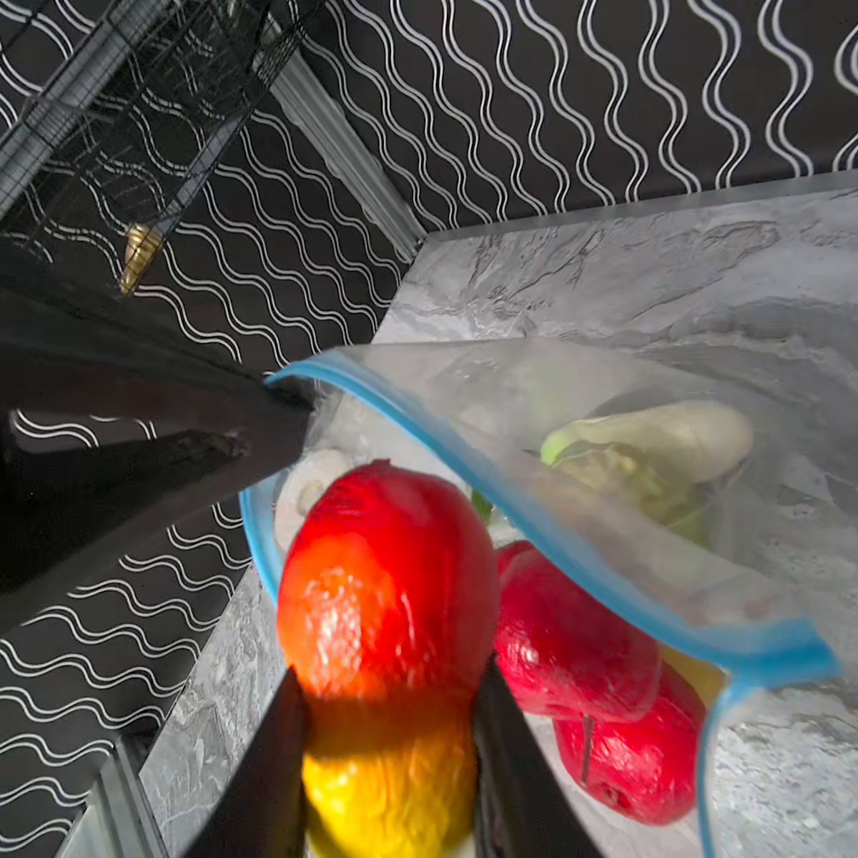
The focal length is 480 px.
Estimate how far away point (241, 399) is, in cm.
10.0
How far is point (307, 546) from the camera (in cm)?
8.8
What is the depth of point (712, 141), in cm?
42.2
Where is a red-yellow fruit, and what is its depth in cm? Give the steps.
Position in the image: (388, 580)
Endpoints: (283, 653), (485, 667)
Apparent span = √((485 - 283)² + (667 - 653)²) = 202 px
Actual span ≈ 3.6 cm
Depth = focal length · actual span / apparent span = 480 · 3.6 / 202 = 8.6 cm
